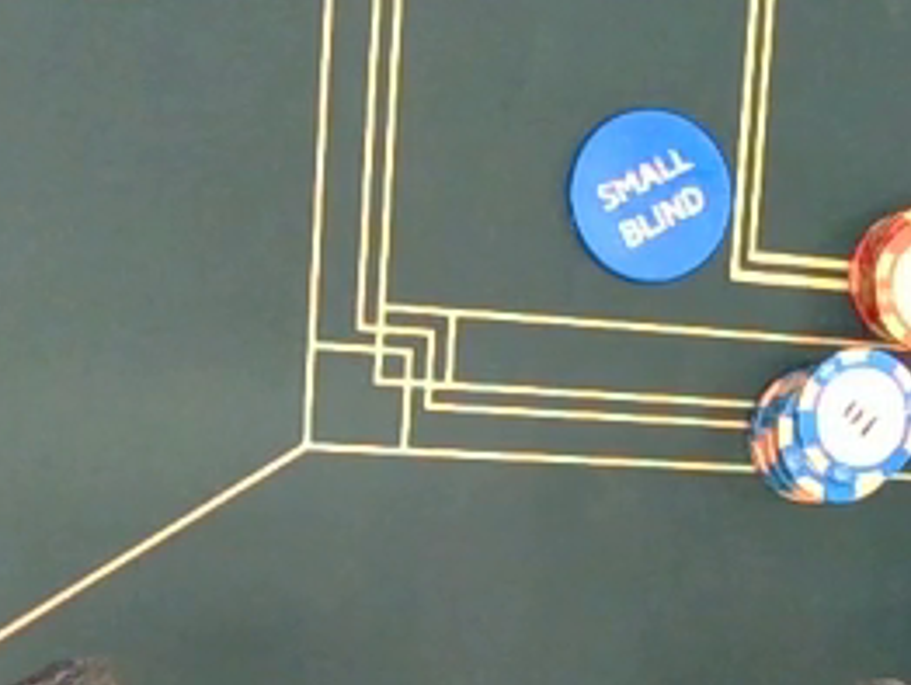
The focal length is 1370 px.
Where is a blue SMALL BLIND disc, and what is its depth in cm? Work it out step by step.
Position in the image: (648, 186)
Edge pixels: (650, 109), (650, 279)
Span in the image = 279 - 109 = 170 px
Physical span ~ 4.8 cm
Depth = focal length * physical span / span in the image = 1370 * 4.8 / 170 = 38.7 cm
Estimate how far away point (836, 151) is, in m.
0.407
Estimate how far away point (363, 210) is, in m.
0.375
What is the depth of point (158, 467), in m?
0.369
